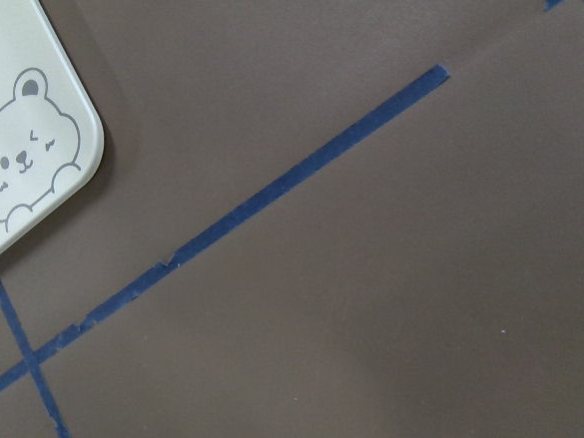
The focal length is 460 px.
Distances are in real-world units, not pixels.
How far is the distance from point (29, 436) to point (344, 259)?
0.843ft

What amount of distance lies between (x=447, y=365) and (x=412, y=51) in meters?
0.16

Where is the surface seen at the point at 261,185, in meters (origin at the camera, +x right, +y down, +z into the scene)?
(-0.018, -0.020, 0.267)

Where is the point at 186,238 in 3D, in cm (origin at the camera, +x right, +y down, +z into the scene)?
(-6.5, 1.2, 28.2)

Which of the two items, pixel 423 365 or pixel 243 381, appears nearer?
pixel 423 365

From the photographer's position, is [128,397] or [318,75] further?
[128,397]

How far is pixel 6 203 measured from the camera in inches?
12.84

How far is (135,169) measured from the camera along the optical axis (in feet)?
0.97

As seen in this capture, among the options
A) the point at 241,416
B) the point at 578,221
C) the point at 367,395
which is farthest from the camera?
the point at 241,416

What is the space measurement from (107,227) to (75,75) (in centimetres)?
10.4

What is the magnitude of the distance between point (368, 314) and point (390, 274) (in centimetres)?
2.4

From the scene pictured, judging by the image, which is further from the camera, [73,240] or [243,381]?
[73,240]

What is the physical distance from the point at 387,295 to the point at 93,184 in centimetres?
20.3

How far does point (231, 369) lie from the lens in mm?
270

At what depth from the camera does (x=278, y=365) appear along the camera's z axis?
26.1 centimetres

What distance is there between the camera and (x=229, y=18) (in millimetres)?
277

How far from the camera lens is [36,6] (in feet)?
1.04

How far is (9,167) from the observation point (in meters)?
0.33

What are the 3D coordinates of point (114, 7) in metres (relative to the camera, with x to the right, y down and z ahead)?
(-0.118, -0.140, 0.304)

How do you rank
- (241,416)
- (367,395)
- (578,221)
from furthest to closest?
(241,416)
(367,395)
(578,221)

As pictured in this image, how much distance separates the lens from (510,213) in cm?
22.6

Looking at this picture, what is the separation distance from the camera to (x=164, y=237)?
0.942ft

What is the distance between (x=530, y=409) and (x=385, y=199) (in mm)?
123
